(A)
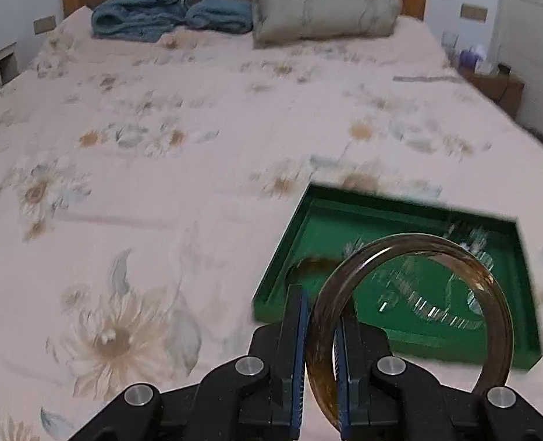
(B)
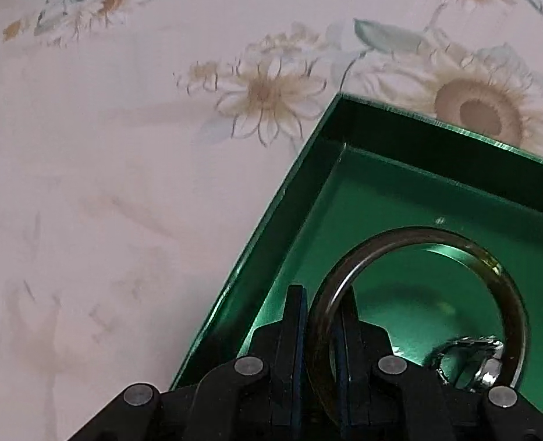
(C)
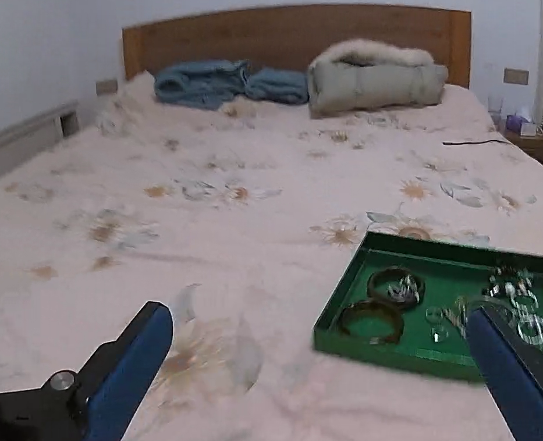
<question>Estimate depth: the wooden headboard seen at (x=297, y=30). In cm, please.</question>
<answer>around 159.4 cm</answer>
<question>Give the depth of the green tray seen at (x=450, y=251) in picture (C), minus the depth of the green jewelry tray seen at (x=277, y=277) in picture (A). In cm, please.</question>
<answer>6.8 cm</answer>
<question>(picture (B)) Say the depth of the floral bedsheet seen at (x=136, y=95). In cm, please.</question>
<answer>around 21.2 cm</answer>
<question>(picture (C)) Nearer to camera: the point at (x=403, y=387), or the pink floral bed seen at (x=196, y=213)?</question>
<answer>the point at (x=403, y=387)</answer>
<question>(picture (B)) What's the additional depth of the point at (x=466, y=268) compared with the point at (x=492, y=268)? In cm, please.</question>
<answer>around 3.0 cm</answer>
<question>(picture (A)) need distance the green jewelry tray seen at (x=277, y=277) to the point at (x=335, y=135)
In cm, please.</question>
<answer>around 36.4 cm</answer>
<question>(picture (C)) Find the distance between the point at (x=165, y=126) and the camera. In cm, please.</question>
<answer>around 135.1 cm</answer>
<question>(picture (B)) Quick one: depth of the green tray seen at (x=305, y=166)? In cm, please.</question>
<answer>around 13.8 cm</answer>
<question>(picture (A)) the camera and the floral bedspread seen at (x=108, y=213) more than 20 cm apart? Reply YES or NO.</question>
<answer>YES</answer>
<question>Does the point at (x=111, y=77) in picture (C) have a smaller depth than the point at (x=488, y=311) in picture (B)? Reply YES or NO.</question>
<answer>NO</answer>
